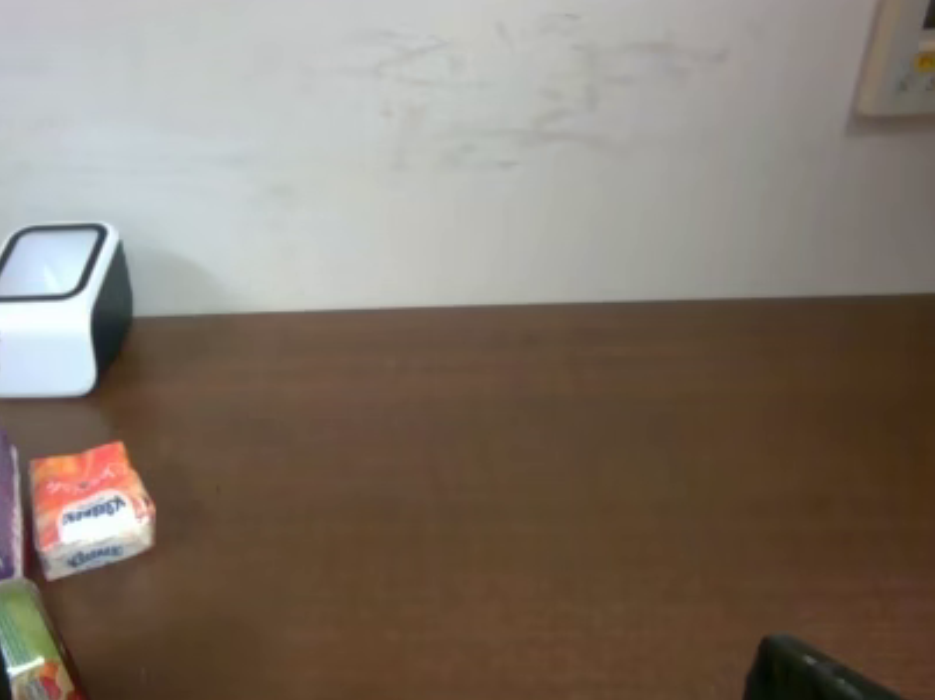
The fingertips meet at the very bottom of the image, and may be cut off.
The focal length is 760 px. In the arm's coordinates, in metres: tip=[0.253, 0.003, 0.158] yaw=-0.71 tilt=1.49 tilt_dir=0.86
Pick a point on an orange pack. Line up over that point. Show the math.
Orange pack: at (91, 501)
Going straight down, the gripper lands: below the picture
Gap right in the picture: about -0.148 m
Gap up in the picture: about 0.232 m
Picture right, in the arm's axes = (cos(yaw), sin(yaw)) = (cos(-0.71), sin(-0.71)) = (0.758, -0.652)
Picture up, in the arm's axes = (-sin(yaw), cos(yaw)) = (0.652, 0.758)
Move = gap right * picture right + gap up * picture up = -0.148 * (0.758, -0.652) + 0.232 * (0.652, 0.758) = (0.039, 0.272) m
Goal = tip + move = (0.253, 0.003) + (0.039, 0.272) = (0.292, 0.275) m
Length of the move = sqrt(0.039^2 + 0.272^2) = 0.275 m
Lined up before the move (within 0.02 m)? 0.275 >= 0.02, so no
